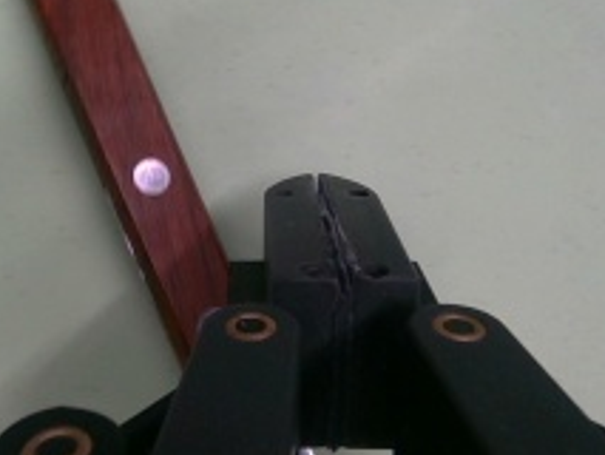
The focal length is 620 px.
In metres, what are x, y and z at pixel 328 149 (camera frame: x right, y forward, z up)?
(0.005, 0.126, 0.016)

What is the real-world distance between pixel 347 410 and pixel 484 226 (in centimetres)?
6.4

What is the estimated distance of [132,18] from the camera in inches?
4.90

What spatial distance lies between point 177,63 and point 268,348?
0.077 m

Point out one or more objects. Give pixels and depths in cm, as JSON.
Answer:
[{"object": "reddish wooden handle", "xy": [112, 115], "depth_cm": 11.0}]

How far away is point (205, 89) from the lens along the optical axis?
4.87 inches

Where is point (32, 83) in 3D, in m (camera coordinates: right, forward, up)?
(-0.052, 0.114, 0.028)

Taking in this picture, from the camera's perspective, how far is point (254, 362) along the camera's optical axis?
0.064 m

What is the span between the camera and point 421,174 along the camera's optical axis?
13.0cm

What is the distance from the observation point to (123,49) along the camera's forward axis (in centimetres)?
11.5

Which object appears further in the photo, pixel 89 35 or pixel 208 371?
pixel 89 35

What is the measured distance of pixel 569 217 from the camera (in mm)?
135

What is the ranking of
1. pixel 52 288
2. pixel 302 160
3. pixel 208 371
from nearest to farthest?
pixel 208 371 < pixel 52 288 < pixel 302 160

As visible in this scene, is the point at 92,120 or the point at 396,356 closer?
the point at 396,356

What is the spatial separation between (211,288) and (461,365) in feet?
0.127

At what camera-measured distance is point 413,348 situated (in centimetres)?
7.0

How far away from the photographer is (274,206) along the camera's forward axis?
93mm

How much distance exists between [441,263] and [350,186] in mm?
36
